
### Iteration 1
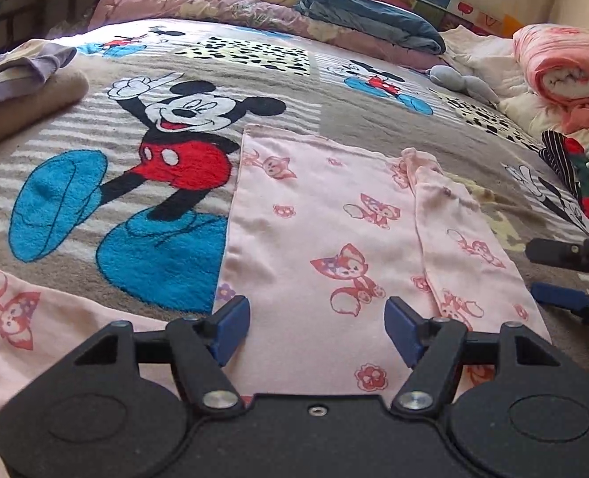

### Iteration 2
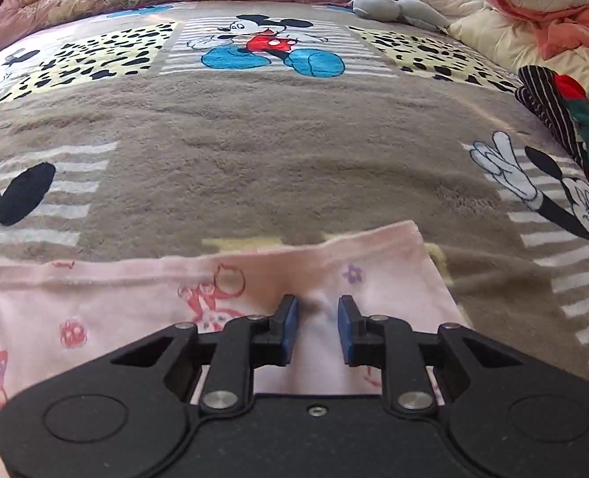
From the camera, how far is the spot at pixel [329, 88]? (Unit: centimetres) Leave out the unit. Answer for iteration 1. 50.8

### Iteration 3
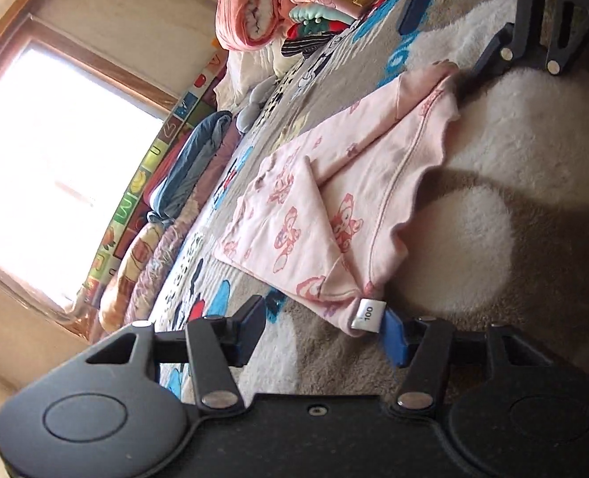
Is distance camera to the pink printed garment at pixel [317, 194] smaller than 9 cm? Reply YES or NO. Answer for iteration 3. NO
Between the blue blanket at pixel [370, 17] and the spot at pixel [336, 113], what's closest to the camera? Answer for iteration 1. spot at pixel [336, 113]
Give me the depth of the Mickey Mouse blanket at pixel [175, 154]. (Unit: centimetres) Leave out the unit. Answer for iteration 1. 26.0
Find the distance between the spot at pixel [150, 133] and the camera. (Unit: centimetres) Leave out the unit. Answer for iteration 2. 24.1
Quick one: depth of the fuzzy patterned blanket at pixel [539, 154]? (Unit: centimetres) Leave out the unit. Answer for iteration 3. 10.1
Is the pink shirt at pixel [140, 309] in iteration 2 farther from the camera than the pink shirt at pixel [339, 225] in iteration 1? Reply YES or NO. NO
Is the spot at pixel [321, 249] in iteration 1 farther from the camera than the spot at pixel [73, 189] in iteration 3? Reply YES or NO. NO
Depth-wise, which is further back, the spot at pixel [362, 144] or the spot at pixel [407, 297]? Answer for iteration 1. spot at pixel [362, 144]
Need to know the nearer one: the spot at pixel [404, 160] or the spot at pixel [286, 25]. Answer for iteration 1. spot at pixel [404, 160]
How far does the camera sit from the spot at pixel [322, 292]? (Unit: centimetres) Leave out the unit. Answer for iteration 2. 16.3
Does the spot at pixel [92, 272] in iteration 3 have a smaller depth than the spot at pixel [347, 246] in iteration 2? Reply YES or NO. NO
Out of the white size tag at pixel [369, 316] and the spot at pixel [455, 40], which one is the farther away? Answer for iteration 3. spot at pixel [455, 40]
